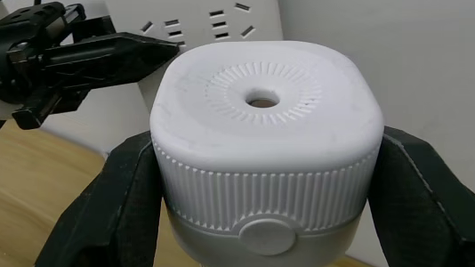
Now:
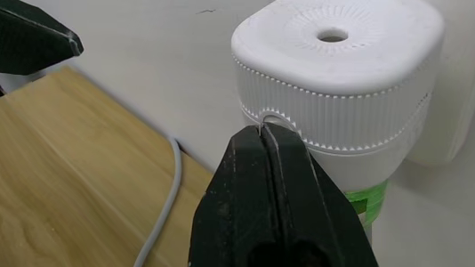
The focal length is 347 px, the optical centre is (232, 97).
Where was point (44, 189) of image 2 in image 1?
out of view
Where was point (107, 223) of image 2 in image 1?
hidden
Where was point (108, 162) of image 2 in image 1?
[48, 185]
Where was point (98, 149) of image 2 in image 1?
[36, 177]
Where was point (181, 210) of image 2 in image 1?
hidden
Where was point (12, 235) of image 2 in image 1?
out of view
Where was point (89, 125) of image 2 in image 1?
[24, 158]
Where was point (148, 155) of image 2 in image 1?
[84, 171]
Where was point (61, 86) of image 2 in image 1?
out of view
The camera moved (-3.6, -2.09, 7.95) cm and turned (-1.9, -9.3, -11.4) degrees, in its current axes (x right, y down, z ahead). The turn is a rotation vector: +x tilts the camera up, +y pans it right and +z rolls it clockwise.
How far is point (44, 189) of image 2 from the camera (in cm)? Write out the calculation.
Same point in image 1: out of view, so can't triangulate
Estimated depth ~ 40.5 cm
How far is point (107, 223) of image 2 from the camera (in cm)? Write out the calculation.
Same point in image 1: hidden, so can't triangulate
Estimated depth ~ 35.9 cm
